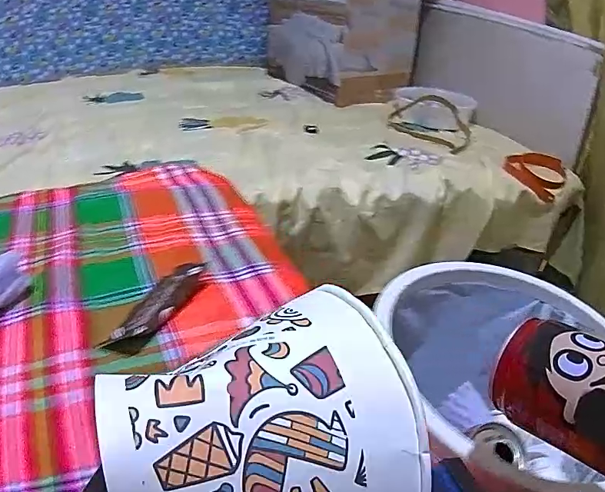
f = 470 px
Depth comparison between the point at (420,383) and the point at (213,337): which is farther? The point at (420,383).
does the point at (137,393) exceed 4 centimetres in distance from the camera Yes.
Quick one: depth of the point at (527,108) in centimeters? ~114.5 centimetres.
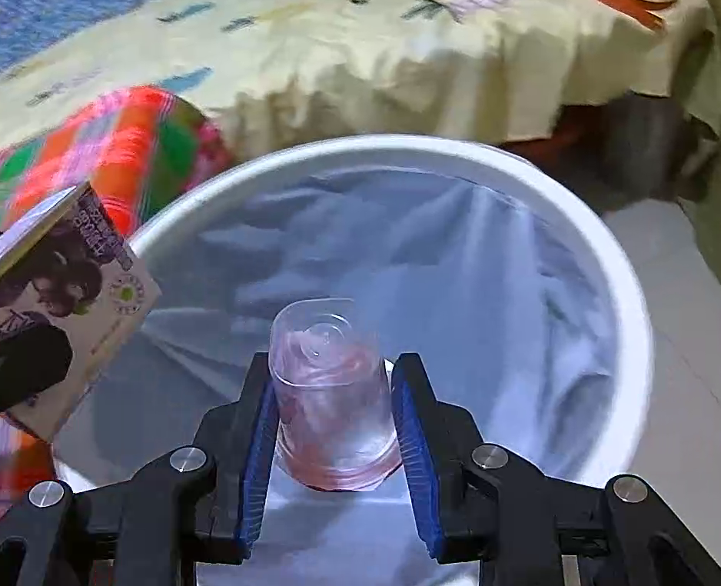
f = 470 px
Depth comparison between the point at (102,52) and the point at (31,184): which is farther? The point at (102,52).
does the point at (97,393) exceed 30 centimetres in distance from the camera No.
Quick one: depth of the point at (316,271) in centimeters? ~29.0 centimetres.
